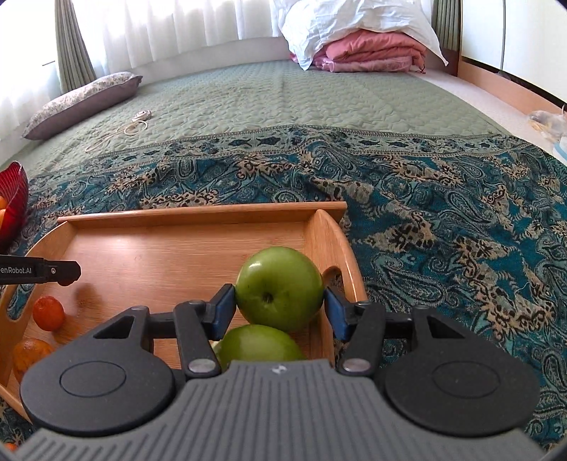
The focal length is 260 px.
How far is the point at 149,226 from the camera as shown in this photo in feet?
0.894

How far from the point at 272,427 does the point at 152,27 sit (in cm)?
171.3

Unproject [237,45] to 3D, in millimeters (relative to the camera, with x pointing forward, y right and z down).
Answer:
(1201, -246, -1001)

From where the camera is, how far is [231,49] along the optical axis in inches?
47.79

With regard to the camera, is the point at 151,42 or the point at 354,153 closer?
the point at 354,153

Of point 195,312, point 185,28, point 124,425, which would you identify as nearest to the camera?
point 124,425

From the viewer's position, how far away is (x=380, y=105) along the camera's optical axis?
568 mm

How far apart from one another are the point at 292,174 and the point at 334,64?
867 millimetres

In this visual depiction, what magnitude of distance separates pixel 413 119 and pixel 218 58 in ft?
3.976

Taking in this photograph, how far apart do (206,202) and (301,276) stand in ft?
0.708

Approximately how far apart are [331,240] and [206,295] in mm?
113

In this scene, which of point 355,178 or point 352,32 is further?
point 352,32

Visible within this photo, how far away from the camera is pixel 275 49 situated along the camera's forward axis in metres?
1.227

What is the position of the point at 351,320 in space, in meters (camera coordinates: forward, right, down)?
(0.092, 0.026, 0.035)

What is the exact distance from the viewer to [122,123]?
2.265 ft

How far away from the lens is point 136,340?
65mm

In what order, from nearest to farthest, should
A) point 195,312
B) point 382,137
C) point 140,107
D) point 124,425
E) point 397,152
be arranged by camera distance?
point 124,425 < point 195,312 < point 397,152 < point 382,137 < point 140,107

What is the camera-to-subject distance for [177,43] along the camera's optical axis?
1149 mm

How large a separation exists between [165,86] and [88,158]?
81.2 centimetres

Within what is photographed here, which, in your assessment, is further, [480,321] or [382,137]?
[382,137]

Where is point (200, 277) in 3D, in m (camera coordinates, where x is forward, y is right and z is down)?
(0.222, -0.071, 0.044)

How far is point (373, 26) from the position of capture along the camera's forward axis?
0.844m

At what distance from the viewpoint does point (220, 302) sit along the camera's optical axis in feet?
0.358
